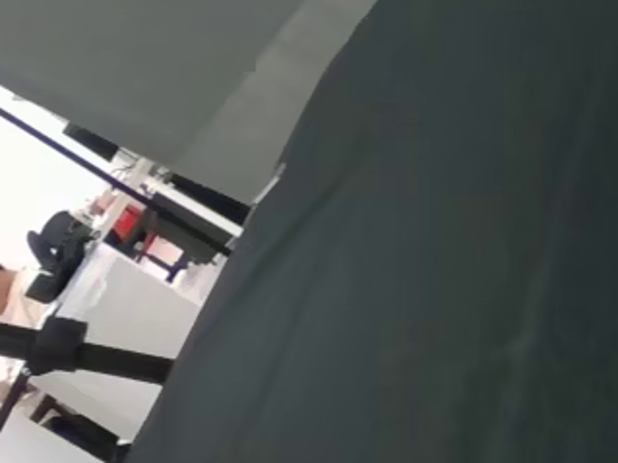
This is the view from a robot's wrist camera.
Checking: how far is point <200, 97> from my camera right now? 2.147 m
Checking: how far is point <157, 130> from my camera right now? 2.248 m
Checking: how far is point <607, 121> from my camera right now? 0.321 m
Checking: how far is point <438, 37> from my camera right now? 0.613 m
